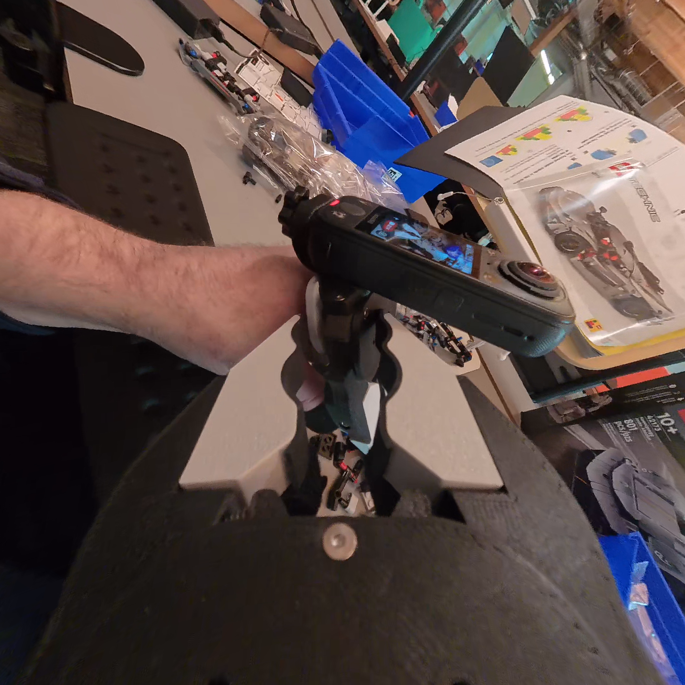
1. Using depth, how far is the plastic bag at 296,155 from the surface at 258,457? Use a full sentence.
A string stretched from the plastic bag at 296,155 to the surface at 258,457 would measure 41.6 cm.
2. Estimate the distance from the camera to the surface at 266,70. Use a full sentence.
The camera sees the surface at 266,70 at a depth of 51.9 cm.
3. Which sits in front relative to the camera, the surface at 586,142 or the instruction booklet at 593,222? Use a full sentence.
Out of the surface at 586,142 and the instruction booklet at 593,222, closest to the camera is the instruction booklet at 593,222.
